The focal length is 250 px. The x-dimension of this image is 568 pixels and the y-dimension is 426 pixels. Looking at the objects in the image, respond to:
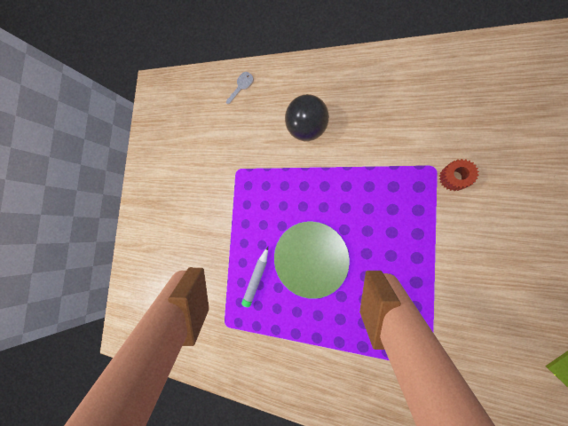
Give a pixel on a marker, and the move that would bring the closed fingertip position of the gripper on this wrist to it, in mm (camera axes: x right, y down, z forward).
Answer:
(255, 279), offset (-40, 55, 229)

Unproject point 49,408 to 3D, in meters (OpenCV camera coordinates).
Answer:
(-1.491, 1.243, 1.586)

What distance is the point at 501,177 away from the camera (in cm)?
27.7

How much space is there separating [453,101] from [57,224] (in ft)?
2.285

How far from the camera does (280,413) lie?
0.331 m

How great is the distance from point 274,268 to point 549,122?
355 millimetres

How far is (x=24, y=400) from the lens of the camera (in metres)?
1.661

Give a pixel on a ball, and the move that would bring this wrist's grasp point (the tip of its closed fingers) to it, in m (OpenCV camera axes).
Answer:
(306, 117), offset (0.027, -0.148, 0.182)

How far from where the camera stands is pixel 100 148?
1.837 feet

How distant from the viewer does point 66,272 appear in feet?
1.688

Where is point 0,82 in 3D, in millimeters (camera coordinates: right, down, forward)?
(-457, -211, 402)

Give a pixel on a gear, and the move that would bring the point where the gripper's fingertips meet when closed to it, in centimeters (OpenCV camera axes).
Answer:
(463, 170), offset (20.0, -8.2, 16.5)

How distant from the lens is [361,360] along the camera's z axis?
0.306 m

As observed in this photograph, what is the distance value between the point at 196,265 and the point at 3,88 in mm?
429

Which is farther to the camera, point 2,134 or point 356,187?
point 2,134

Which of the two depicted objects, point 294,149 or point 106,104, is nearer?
point 294,149

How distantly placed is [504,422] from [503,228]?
0.202 metres

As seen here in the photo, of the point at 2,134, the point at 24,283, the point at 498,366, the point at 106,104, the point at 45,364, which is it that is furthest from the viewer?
the point at 45,364

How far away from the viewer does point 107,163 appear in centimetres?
57.8

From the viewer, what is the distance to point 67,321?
1.723 feet

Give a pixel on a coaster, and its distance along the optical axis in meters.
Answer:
(311, 260), 0.329 meters

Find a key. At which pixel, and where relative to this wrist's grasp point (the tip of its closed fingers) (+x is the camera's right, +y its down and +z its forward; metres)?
(241, 85), offset (-0.065, -0.231, 0.272)
